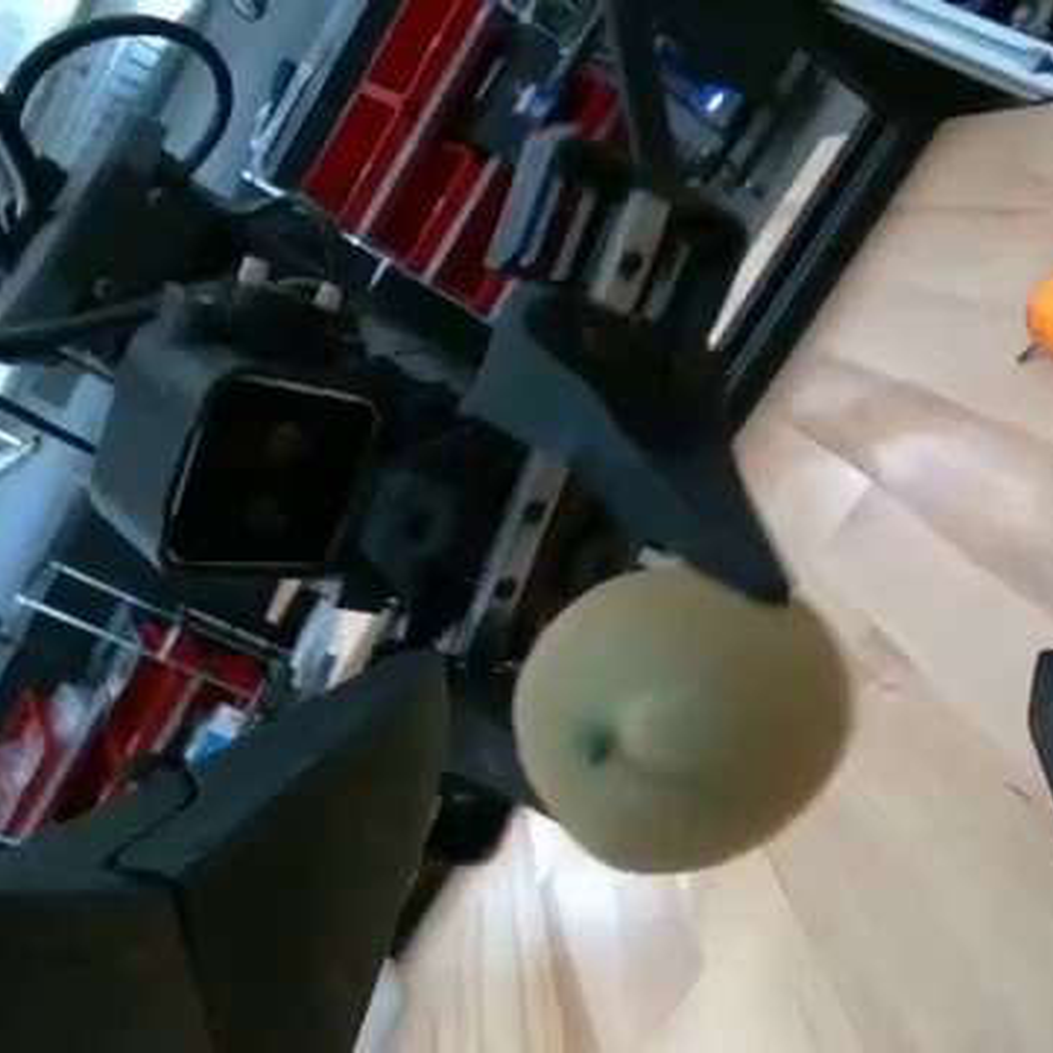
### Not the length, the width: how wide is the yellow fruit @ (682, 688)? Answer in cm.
~5.3 centimetres

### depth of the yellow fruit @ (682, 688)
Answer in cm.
~14.0 centimetres

